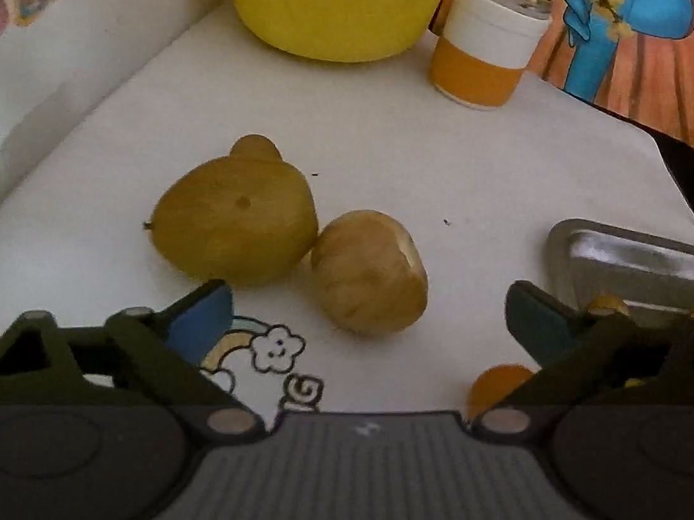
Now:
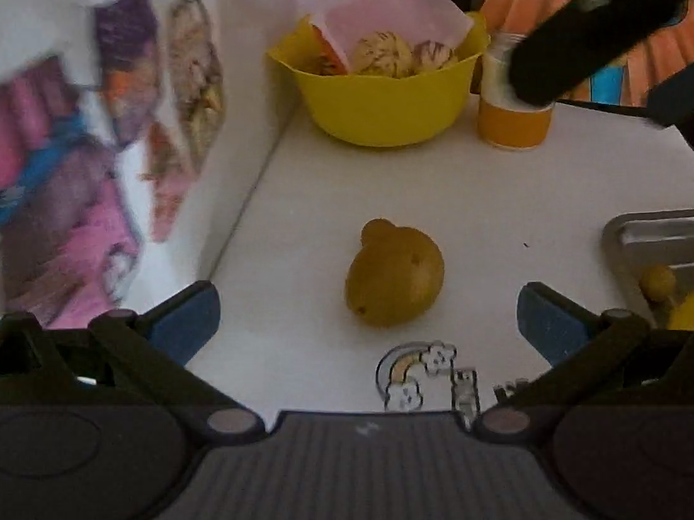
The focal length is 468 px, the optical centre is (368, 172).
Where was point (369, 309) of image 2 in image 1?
[187, 255]
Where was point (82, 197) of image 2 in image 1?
out of view
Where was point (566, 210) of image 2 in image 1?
[509, 193]
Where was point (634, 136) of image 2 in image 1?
[609, 135]
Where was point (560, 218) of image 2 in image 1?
[499, 200]
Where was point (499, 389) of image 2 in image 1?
hidden
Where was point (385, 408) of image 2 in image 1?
hidden
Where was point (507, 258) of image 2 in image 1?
[417, 233]
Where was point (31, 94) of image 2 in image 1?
out of view
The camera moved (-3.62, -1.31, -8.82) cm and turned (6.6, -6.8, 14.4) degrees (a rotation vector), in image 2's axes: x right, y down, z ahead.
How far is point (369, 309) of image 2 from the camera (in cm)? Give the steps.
Match in image 1: (187, 255)
Lens distortion: too large to triangulate
Depth ≈ 25.1 cm
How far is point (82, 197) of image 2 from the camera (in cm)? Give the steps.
Match in image 1: out of view, so can't triangulate
Depth ≈ 15.5 cm
